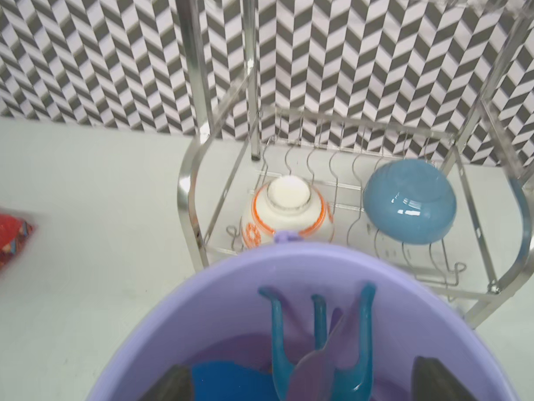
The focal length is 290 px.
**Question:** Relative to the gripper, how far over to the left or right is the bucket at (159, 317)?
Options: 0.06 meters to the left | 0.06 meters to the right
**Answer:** 0.06 meters to the left

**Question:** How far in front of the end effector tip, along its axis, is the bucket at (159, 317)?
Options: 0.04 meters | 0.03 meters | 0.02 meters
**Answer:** 0.04 meters

